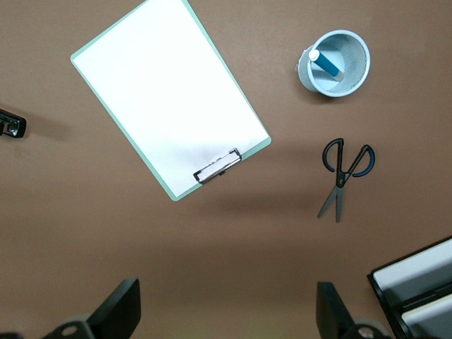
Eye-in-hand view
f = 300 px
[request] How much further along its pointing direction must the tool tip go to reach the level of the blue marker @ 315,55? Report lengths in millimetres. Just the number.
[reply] 268
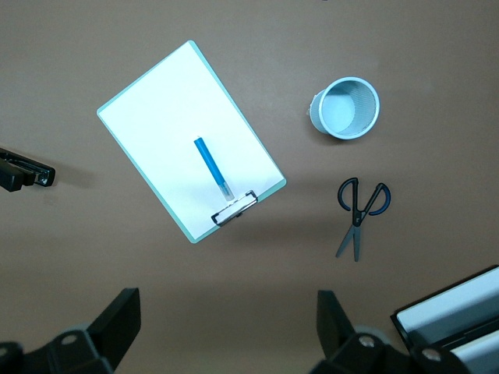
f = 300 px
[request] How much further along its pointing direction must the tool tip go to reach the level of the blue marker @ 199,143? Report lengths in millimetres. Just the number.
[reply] 392
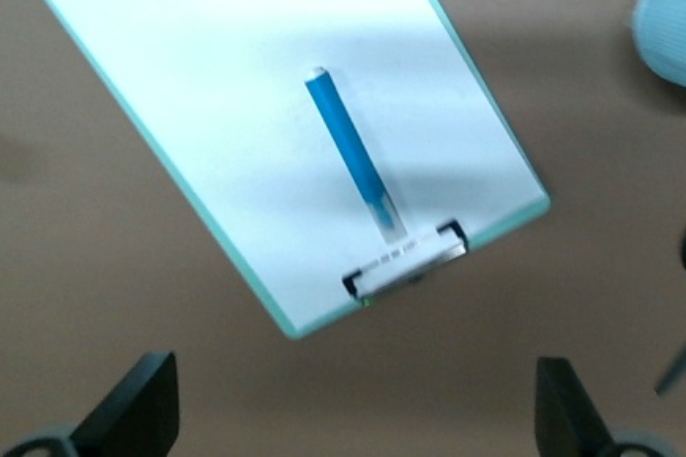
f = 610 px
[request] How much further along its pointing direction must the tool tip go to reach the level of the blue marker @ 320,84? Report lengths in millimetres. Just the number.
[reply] 241
